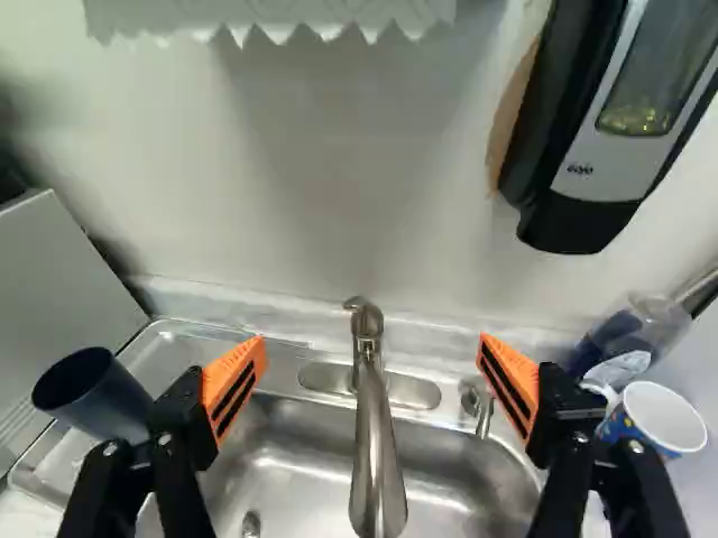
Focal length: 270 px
Would you say the cup at [94, 396] sits under 200 millimeters away from the camera?
Nope.

does the camera sit more than 94 millimeters from the soap dispenser at [606, 135]
Yep.

Taking depth into account, what's the distance between the cup at [94, 396] and the soap dispenser at [606, 135] in millimetres? Reply in plain English.
580 millimeters

How much distance separates the camera from point [98, 326] in millimetres? Reply in plain English.
It's 459 millimeters away.

Distance of the faucet at [377, 448] relative to point [322, 63] in millimetres? Reply in plain English.
391 millimeters or so.

Next: depth of point [129, 89] minus depth of the faucet at [377, 448]. [millimetres] Reply in plain English.
Point [129, 89] sits 100 millimeters further back.

